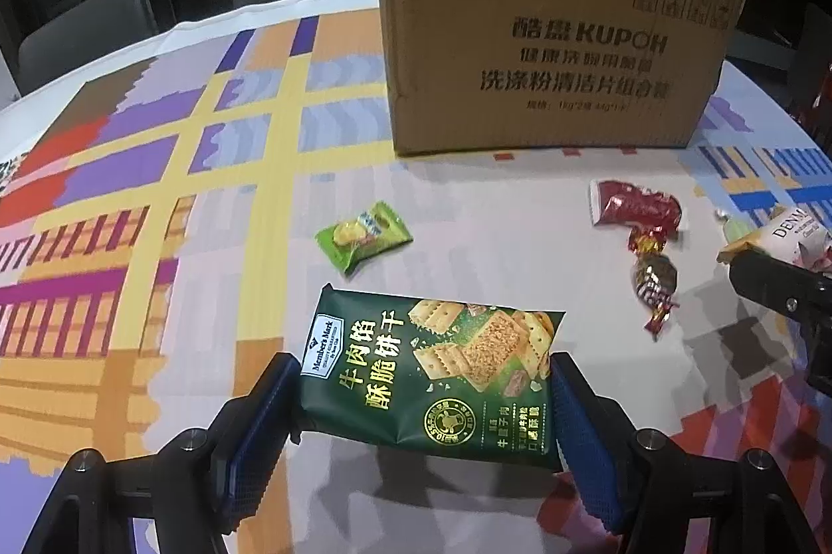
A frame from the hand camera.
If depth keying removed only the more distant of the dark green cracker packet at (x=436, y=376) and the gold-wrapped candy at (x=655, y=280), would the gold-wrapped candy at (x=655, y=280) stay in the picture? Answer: No
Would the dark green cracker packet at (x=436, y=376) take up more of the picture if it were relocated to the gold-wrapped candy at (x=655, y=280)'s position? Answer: No
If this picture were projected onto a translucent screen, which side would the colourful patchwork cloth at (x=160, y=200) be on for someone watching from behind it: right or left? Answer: Right
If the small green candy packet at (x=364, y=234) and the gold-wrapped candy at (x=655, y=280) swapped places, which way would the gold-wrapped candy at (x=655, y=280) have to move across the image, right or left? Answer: Left
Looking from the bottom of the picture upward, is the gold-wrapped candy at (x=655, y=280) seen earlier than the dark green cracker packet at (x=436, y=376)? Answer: No
